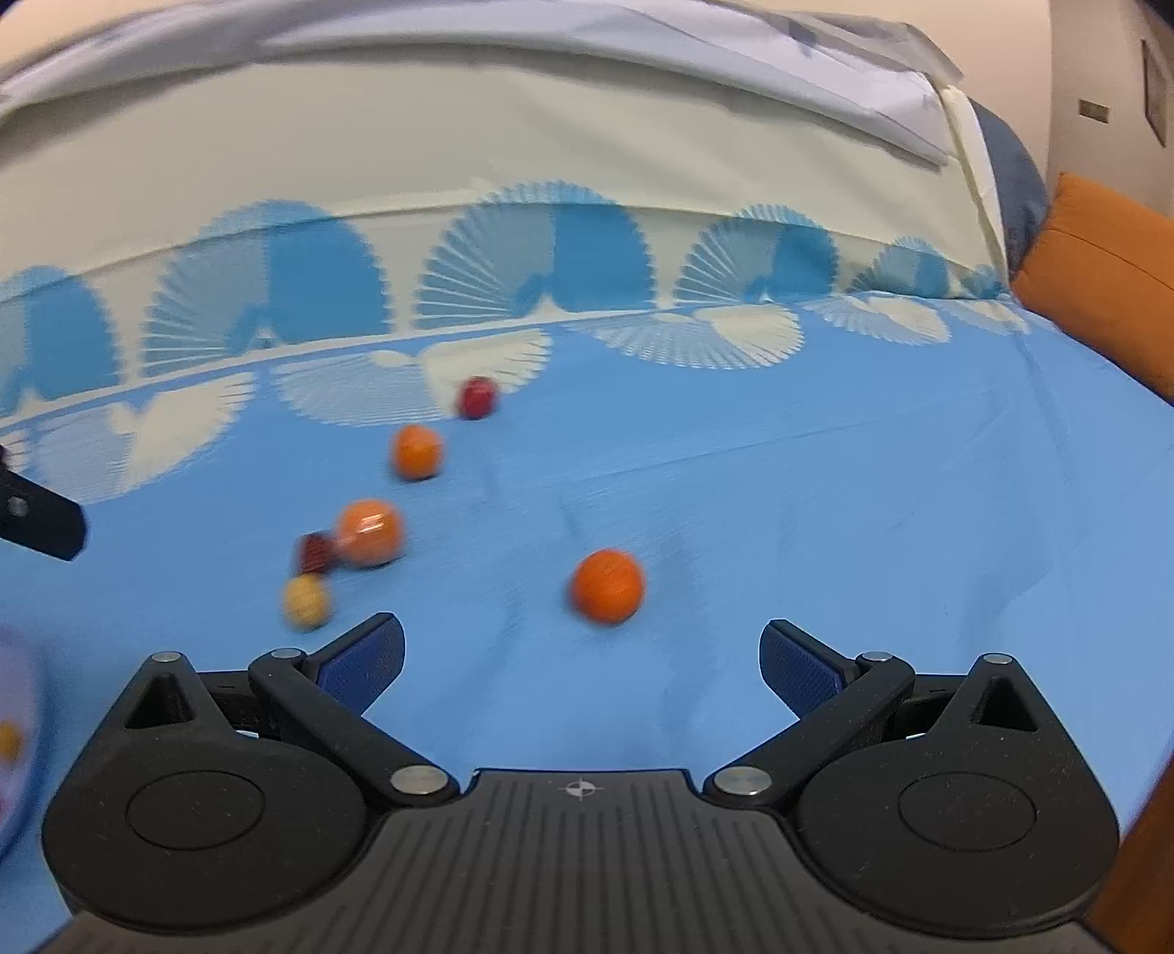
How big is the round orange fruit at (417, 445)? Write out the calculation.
True span ≈ 3.6 cm
Endpoints: (414, 480), (419, 425)
Span in the image = √((419 − 414)² + (480 − 425)²) = 55 px
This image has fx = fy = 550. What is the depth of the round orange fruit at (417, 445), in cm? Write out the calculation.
Depth = focal length × true span / span in the image = 550 × 3.6 / 55 = 36.0 cm
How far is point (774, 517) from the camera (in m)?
0.326
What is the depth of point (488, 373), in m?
0.474
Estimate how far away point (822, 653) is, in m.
0.103
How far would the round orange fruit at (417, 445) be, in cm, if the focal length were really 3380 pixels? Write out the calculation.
Depth = focal length × true span / span in the image = 3380 × 3.6 / 55 = 221.2 cm
